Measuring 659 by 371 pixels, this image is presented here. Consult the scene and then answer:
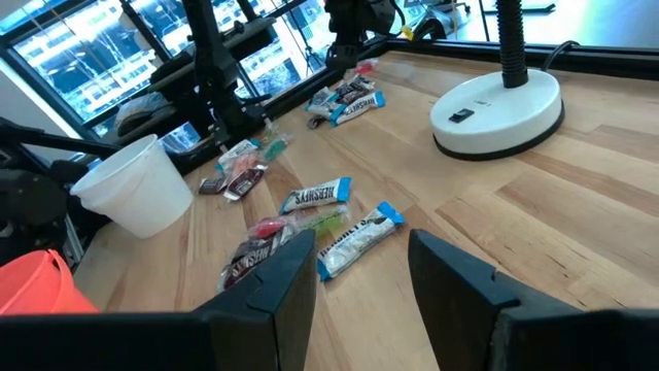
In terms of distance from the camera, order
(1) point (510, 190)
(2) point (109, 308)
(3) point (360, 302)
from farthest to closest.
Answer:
1. (2) point (109, 308)
2. (1) point (510, 190)
3. (3) point (360, 302)

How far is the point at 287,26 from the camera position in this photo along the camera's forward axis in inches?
130.87

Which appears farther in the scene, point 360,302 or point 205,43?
point 205,43

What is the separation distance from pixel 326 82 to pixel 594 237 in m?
0.62

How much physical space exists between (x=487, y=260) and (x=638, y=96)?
21.8 centimetres

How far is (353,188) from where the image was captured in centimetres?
38.5

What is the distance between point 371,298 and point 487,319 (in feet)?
0.67

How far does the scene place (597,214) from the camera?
0.23 meters

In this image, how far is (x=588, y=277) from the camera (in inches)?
7.89

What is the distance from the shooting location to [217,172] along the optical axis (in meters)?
0.61

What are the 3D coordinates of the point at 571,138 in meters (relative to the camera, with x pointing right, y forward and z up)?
(0.211, 0.293, 0.043)

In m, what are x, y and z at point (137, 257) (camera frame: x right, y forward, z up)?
(-0.299, 0.501, -0.107)

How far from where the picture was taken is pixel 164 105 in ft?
3.68

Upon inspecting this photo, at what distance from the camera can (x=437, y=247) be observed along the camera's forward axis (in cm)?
8.9

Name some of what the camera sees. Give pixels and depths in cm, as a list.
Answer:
- lamp (496, 107): 32.6 cm
- white basket (137, 186): 49.3 cm
- candy (357, 239): 29.6 cm

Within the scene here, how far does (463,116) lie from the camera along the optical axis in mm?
336

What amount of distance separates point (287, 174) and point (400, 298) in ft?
0.94

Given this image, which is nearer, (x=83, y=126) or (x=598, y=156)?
(x=598, y=156)
